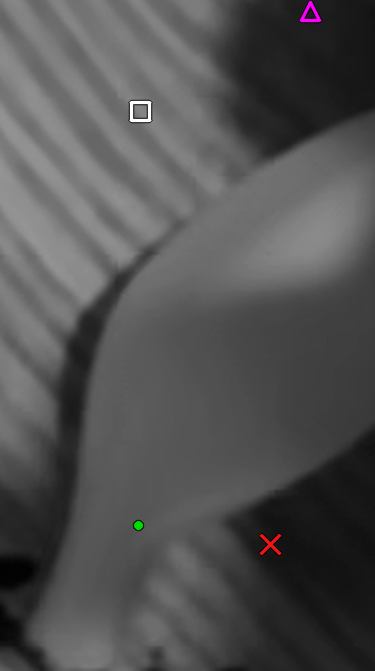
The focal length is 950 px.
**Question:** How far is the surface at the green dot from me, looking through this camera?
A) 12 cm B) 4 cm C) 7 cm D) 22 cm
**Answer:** A)

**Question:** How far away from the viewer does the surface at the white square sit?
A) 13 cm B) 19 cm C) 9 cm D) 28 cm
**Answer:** A)

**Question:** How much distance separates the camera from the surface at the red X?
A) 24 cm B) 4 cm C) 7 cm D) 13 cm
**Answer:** D)

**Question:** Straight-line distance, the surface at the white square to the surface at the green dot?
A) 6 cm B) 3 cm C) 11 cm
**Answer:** A)

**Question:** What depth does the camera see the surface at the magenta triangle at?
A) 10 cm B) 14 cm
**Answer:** B)

